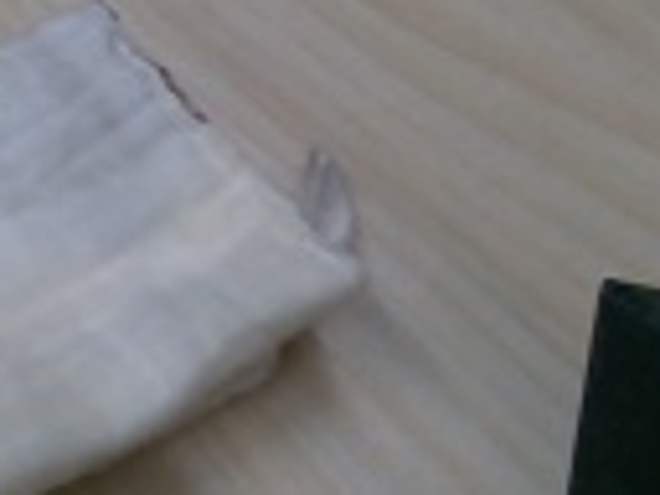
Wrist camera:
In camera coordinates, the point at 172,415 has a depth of 6.5 in.
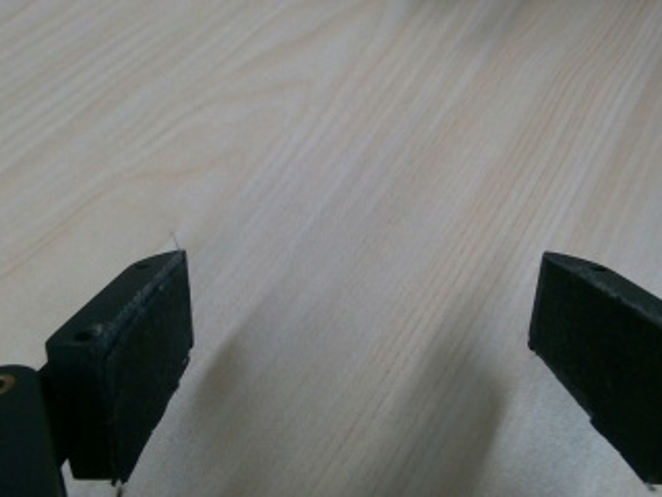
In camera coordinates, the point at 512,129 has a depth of 5.9 in.
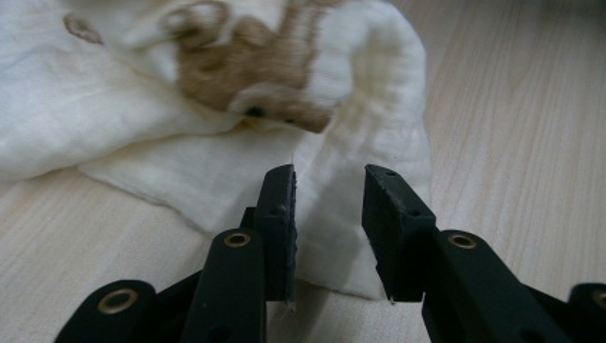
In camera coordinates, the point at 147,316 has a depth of 2.0 in.
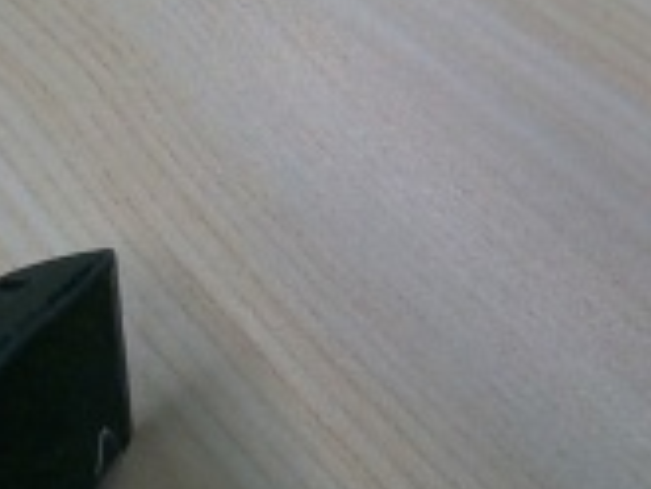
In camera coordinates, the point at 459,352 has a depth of 4.0 in.
